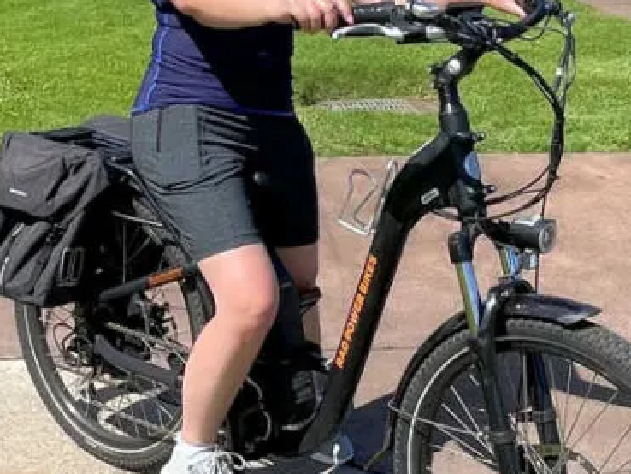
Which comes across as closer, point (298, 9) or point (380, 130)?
point (298, 9)

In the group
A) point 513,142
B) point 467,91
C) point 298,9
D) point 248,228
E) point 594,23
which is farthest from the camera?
point 594,23

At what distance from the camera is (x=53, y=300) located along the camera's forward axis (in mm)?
3144

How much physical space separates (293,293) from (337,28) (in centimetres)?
89

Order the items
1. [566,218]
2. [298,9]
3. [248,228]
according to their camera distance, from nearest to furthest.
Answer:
[298,9] < [248,228] < [566,218]

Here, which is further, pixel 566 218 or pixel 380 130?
pixel 380 130

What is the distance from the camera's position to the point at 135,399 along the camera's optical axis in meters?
3.70

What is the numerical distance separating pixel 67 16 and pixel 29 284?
7.02 m

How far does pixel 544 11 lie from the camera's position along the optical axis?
253 cm

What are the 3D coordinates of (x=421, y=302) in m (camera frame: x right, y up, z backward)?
(0.39, -0.24, -4.45)

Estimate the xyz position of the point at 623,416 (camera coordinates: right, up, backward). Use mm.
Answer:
(655, -381, -2566)

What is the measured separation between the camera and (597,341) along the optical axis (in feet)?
7.74

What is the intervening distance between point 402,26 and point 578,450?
1.28 m

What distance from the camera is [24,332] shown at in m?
3.59

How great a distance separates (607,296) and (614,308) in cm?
10

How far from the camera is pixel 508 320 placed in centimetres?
251

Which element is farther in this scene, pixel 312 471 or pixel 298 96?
pixel 298 96

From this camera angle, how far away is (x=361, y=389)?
385 centimetres

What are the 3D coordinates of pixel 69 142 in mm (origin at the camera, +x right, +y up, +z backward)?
(-668, 256, -3249)

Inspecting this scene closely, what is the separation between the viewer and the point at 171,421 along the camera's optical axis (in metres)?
3.37

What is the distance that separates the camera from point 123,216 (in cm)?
322

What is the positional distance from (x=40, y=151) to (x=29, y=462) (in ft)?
2.94

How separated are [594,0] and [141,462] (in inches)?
343
